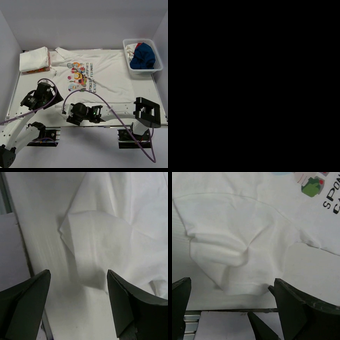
With respect to the gripper tips, the lateral displacement of the metal rail at x=188, y=329 is nine centimetres left.
